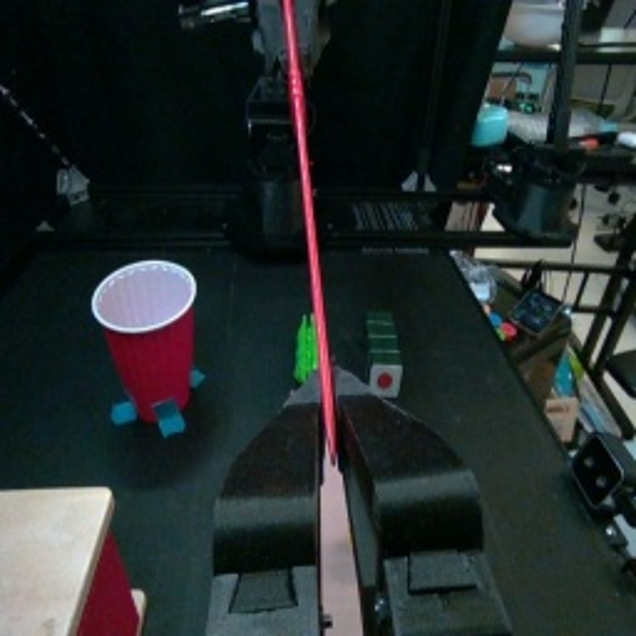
quick check: pixel 100,443 or pixel 344,609 closer to cam? Reply in plain English.
Answer: Pixel 344,609 is the nearer one.
the depth at pixel 90,460? Reply in plain English.
Answer: 0.466 meters.
What's the range from the camera to pixel 381,110? Reply in plain English.
Answer: Depth: 0.973 meters.
